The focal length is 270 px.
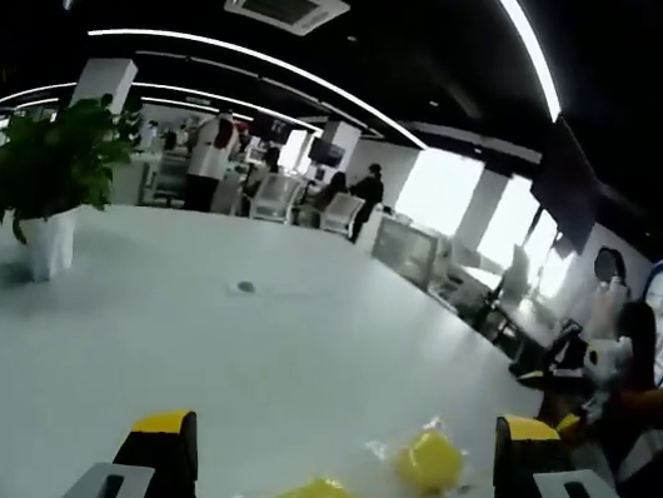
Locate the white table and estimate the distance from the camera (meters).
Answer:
[245,355], 0.351 meters

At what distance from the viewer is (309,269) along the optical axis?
76.7 centimetres

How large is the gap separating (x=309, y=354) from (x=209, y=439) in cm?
22.7

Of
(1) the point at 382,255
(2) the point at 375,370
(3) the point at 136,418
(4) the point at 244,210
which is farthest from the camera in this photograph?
(4) the point at 244,210

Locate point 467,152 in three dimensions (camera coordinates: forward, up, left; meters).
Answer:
(4.662, 2.091, -2.690)

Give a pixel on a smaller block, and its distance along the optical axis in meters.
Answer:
(432, 458), 0.216 meters

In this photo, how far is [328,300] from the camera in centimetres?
62.3

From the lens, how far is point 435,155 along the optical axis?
526.6 cm

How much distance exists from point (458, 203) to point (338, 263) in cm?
465.0

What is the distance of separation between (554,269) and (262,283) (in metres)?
4.374

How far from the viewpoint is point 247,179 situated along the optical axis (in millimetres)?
3125

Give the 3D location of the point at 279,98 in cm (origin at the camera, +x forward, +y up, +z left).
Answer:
(582.1, 384.7, 132.4)

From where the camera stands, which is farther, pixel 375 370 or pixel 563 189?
pixel 563 189

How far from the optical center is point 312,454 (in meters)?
0.228

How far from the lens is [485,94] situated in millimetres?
2571

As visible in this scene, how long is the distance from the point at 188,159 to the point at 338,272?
8.949ft

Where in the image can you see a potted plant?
(53,179)

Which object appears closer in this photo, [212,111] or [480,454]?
[480,454]

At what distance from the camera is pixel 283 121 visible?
3122 millimetres

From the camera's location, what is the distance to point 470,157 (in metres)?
4.646
